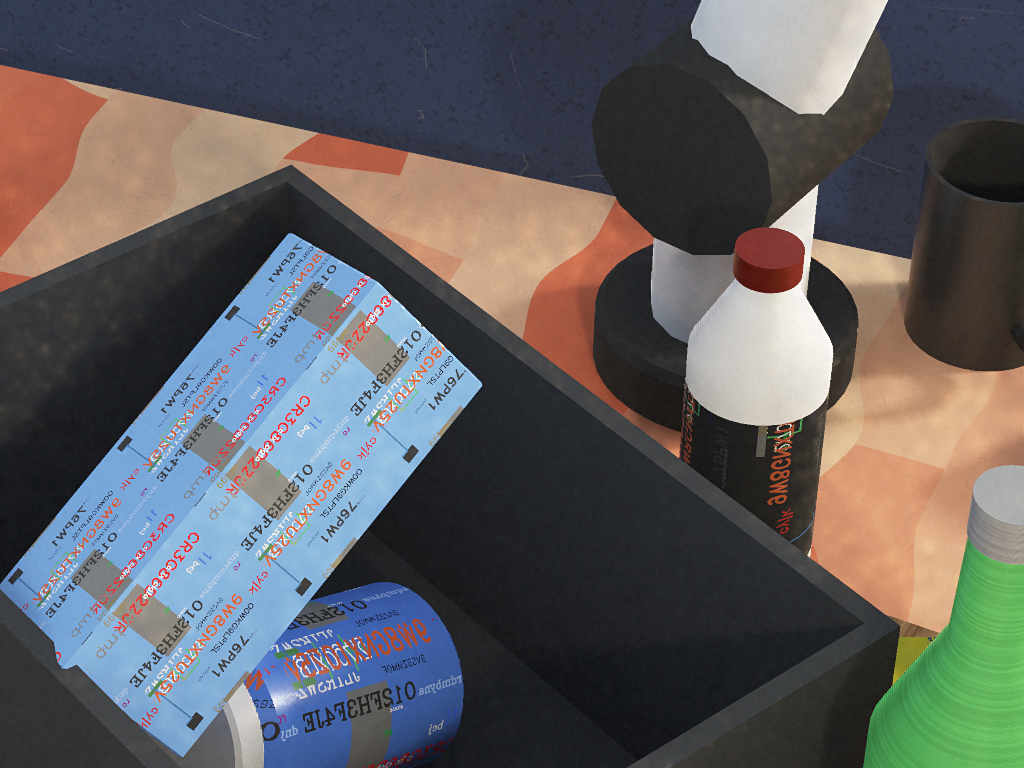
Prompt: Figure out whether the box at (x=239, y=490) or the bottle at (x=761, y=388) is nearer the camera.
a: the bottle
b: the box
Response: b

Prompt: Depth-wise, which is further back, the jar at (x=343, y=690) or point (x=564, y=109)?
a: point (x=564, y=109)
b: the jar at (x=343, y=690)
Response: a

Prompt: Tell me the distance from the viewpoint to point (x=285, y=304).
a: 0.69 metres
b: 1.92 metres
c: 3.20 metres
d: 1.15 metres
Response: d

